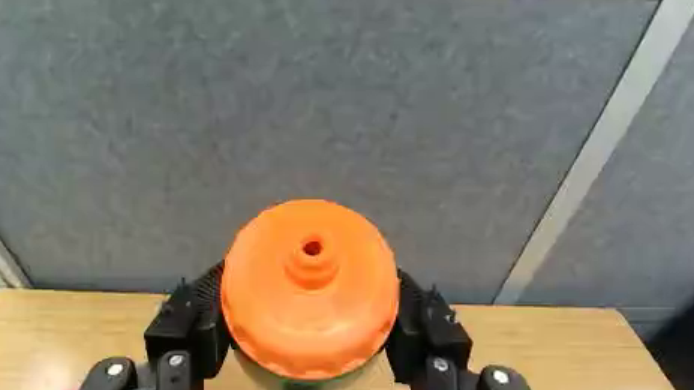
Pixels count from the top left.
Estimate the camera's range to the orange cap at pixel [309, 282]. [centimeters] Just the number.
12.1
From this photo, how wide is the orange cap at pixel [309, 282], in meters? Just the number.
0.066
